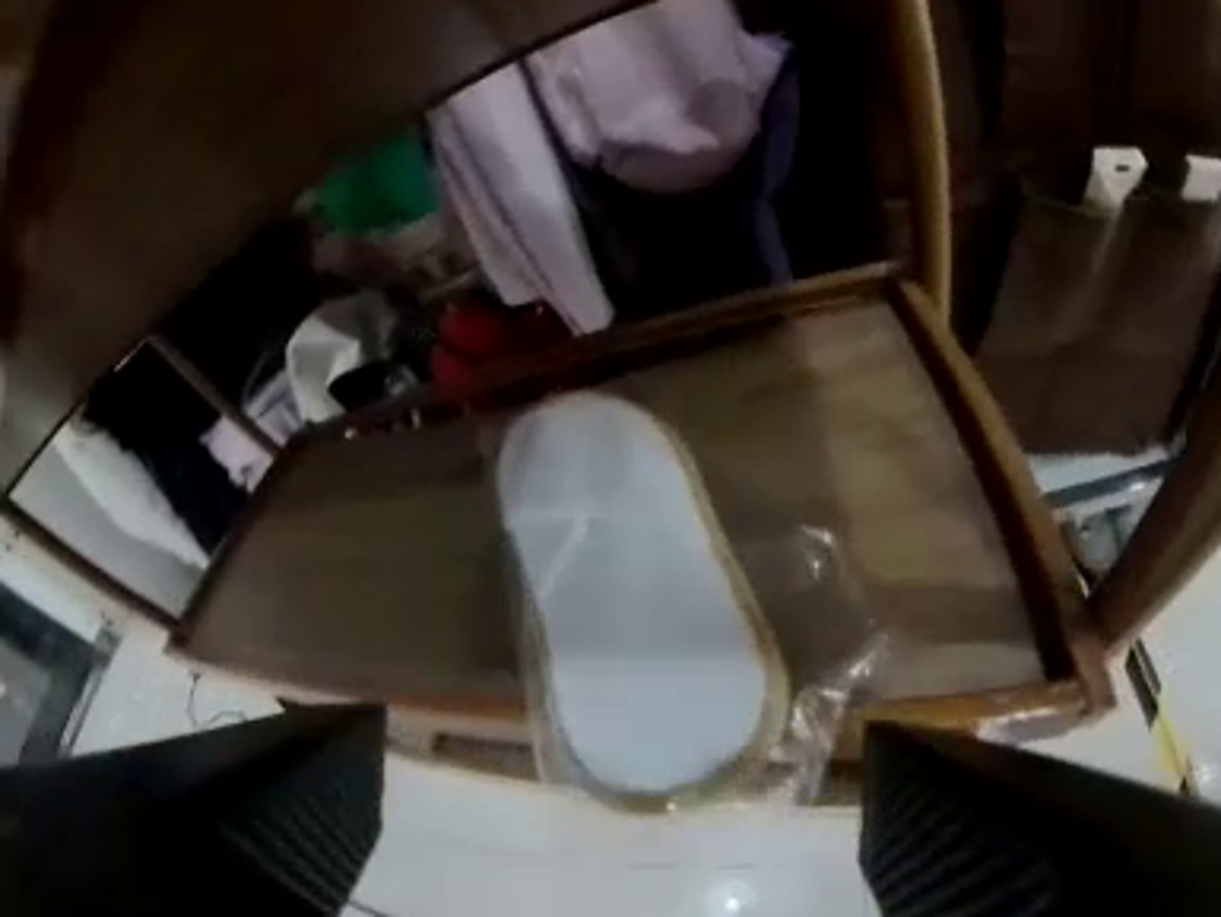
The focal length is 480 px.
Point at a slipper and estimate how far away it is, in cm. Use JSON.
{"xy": [632, 604], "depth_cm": 18.3}
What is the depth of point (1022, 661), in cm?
13.4
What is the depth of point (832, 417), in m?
0.245
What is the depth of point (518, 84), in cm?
34.4
